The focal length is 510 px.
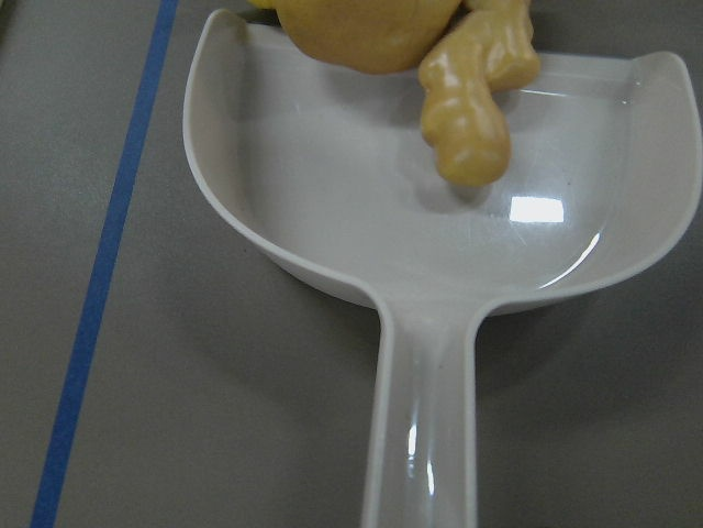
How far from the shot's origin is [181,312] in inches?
9.28

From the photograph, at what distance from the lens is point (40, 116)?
0.882 ft

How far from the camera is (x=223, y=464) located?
0.215 metres

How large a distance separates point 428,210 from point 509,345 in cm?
7.4

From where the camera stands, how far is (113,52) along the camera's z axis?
0.922 ft

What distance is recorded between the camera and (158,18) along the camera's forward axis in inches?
11.35

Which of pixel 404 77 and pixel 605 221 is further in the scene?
pixel 404 77

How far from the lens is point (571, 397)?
0.223 meters

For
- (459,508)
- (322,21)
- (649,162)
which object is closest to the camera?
(459,508)

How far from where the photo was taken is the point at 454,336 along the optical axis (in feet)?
0.560

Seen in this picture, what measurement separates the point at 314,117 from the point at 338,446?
0.533 feet

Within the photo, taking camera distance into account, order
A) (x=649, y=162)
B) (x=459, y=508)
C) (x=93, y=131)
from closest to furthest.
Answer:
(x=459, y=508) < (x=649, y=162) < (x=93, y=131)

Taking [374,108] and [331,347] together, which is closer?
[331,347]

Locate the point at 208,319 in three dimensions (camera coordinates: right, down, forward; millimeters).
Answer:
(-66, 24, 235)

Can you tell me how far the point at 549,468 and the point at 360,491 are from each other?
0.080 metres

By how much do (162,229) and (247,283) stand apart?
0.051 metres

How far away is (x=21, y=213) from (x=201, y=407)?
134 mm

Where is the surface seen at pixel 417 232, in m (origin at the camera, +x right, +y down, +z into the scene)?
(0.032, -0.017, 0.247)

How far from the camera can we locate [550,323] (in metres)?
0.233

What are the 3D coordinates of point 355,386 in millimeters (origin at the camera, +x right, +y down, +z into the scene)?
(1, 53, 225)

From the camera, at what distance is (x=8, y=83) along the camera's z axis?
275mm

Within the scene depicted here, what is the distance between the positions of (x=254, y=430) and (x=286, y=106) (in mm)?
163

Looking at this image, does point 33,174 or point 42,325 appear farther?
point 33,174
